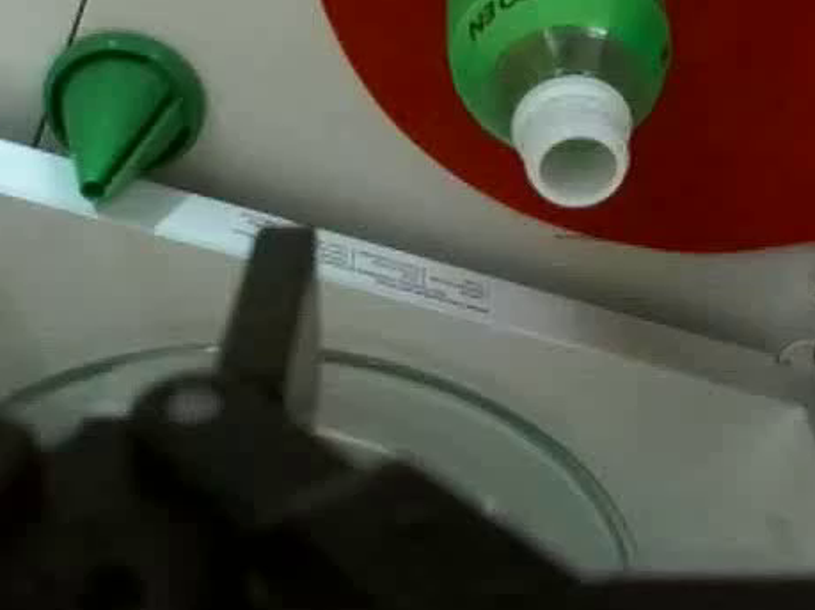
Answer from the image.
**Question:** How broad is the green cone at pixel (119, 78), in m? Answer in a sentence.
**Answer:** The breadth of the green cone at pixel (119, 78) is about 0.061 meters.

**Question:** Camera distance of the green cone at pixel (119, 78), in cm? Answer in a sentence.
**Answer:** The distance from the camera to the green cone at pixel (119, 78) is 54.9 centimeters.

